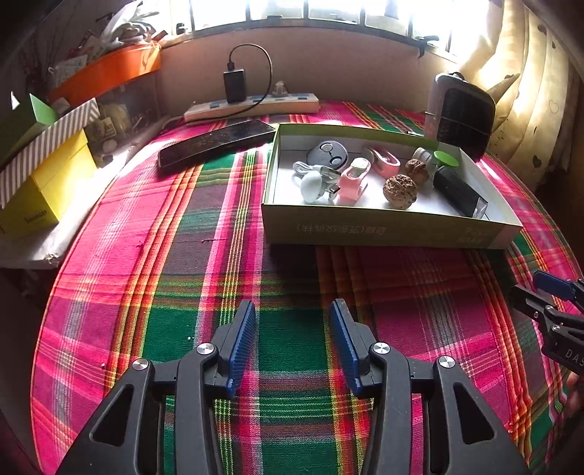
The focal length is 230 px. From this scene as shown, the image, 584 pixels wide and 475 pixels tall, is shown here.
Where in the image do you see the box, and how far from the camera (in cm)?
(386,229), 13.9 cm

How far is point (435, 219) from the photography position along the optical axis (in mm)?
129

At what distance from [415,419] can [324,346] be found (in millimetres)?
71

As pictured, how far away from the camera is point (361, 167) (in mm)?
183

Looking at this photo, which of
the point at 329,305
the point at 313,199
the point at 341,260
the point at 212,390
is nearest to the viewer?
the point at 212,390

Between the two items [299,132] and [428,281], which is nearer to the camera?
[428,281]

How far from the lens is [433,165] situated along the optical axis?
205mm

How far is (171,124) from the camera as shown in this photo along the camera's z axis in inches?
14.62

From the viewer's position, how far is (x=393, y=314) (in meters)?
0.123

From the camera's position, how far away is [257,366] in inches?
4.21

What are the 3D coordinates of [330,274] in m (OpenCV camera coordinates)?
(0.025, 0.017, 0.143)

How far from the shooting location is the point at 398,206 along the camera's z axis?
0.173m

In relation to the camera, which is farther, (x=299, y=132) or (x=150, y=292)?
(x=299, y=132)

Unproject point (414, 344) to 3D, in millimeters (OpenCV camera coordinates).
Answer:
(73, 57, 110)

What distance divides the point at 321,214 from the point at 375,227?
3.7cm

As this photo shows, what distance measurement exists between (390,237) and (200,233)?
143mm

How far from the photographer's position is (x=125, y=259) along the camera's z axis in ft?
0.495

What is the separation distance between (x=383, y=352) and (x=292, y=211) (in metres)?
0.091
